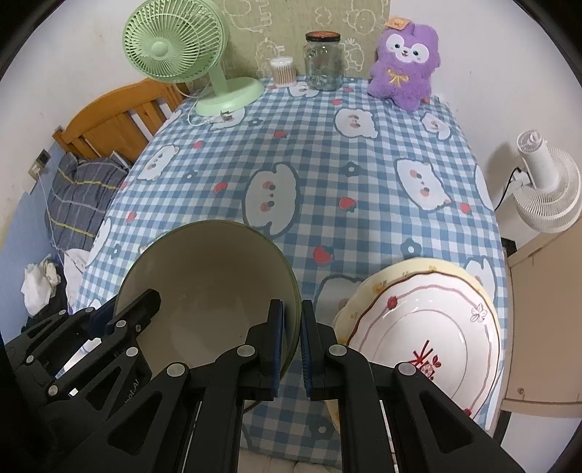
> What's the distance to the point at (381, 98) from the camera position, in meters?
0.373
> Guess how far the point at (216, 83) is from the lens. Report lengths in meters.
0.389
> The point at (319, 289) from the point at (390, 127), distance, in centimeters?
32.0
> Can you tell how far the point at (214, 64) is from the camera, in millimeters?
290
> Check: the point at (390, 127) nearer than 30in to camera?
Yep.
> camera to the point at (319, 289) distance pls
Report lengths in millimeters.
243
